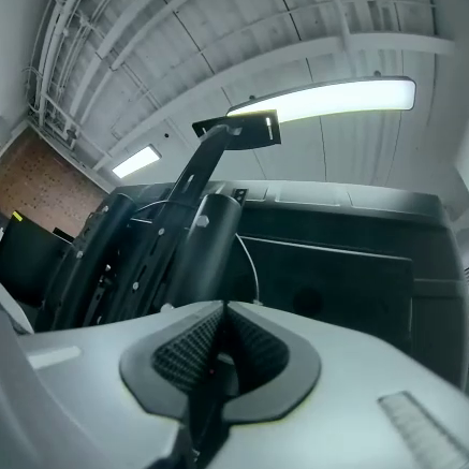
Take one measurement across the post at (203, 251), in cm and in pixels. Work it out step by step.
True size: about 4.8 cm
Endpoints: (183, 245), (228, 259)
Apparent size = sqrt((228 - 183)^2 + (259 - 245)^2) = 47 px
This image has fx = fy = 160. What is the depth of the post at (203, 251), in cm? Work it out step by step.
Distance from the camera = focal length * true size / apparent size = 160 * 4.8 / 47 = 16.3 cm
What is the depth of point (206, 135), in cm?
35.7
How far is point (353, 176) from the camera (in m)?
1.475
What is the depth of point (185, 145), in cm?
187.2
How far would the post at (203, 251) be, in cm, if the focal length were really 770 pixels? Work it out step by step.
Distance from the camera = focal length * true size / apparent size = 770 * 4.8 / 47 = 78.6 cm
